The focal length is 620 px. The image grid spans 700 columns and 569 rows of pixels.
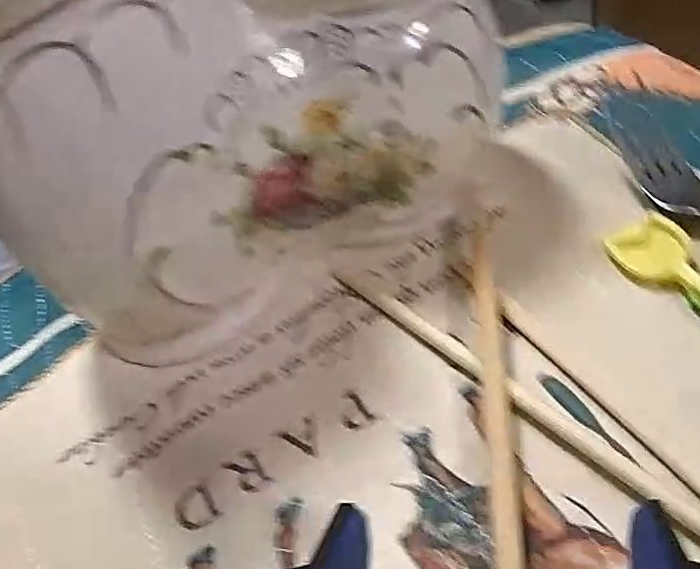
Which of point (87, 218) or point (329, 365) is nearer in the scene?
point (87, 218)

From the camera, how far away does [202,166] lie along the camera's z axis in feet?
0.503

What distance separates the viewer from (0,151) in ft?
0.435

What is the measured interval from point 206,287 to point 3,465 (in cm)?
9.9

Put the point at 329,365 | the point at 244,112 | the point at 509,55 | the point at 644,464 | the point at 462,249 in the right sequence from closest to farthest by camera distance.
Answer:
the point at 644,464, the point at 244,112, the point at 329,365, the point at 462,249, the point at 509,55

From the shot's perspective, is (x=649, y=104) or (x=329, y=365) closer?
(x=329, y=365)

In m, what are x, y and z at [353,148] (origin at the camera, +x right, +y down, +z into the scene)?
(0.000, -0.039, 0.176)

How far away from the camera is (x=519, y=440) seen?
147 millimetres

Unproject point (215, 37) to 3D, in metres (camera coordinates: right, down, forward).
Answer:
(-0.037, -0.063, 0.147)

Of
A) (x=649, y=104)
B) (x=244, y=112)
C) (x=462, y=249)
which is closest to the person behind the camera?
(x=244, y=112)

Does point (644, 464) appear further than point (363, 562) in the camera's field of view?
Yes

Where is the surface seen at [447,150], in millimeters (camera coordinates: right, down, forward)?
(28, -41, 185)

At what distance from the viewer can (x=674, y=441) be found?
0.439 feet

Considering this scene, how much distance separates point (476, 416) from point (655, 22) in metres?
0.594

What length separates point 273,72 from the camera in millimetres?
160

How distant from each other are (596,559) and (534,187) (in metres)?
0.141

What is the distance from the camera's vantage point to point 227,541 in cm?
14.6

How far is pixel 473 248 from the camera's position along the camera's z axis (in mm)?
202

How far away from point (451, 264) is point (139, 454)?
114mm

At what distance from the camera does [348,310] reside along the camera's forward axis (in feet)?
0.637

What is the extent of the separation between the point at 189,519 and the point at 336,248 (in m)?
0.104

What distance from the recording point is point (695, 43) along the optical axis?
52.7 centimetres

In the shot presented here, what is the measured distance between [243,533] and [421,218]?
0.375 feet
